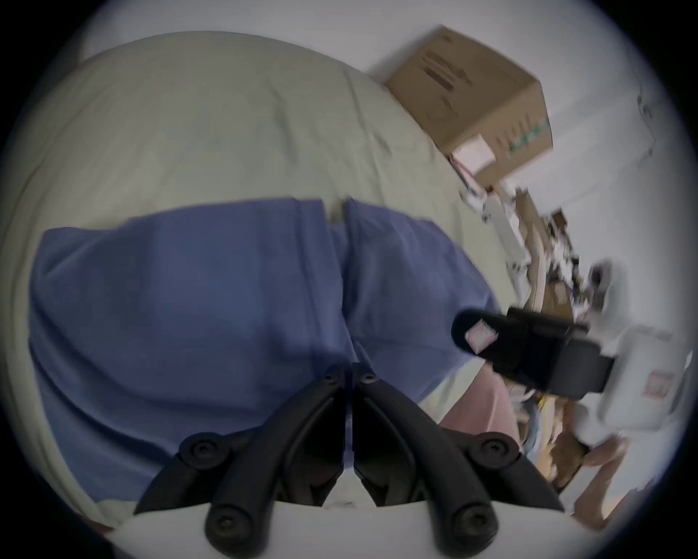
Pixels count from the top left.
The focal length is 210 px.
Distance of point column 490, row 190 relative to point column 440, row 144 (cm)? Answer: 53.6 centimeters.
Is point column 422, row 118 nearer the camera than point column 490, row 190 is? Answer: Yes.
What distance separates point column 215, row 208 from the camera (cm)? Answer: 11.7 centimeters.
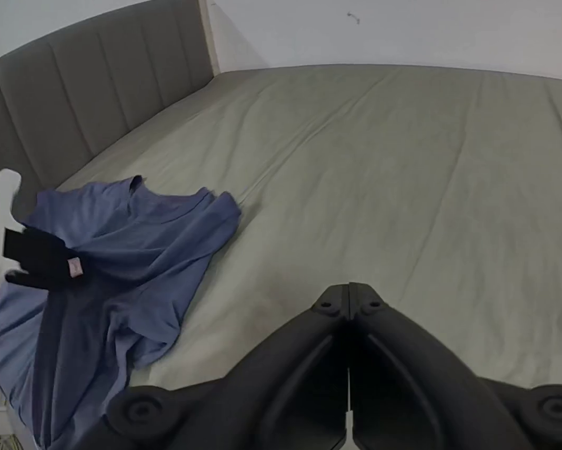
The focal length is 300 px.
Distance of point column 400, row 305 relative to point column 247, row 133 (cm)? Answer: 47.5 centimeters.
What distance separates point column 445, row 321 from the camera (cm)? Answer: 25.1 centimeters.
